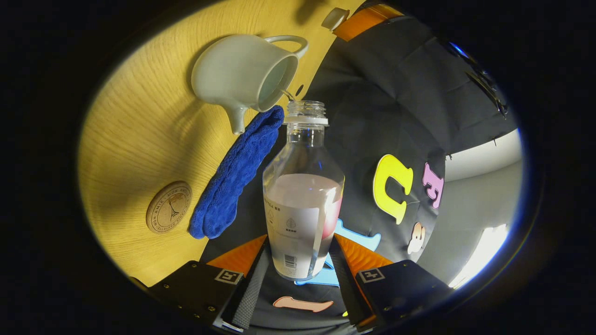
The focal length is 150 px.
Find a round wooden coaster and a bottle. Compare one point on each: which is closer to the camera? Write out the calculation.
Round wooden coaster: at (174, 196), depth ≈ 14.1 cm
Bottle: at (303, 175), depth ≈ 8.4 cm
Depths: 8.4 < 14.1
Closer to the camera: bottle
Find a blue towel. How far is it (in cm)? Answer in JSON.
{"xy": [214, 215], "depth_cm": 26.9}
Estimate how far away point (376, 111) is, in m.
0.637
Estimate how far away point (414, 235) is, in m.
0.695
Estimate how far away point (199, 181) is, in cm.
21.1
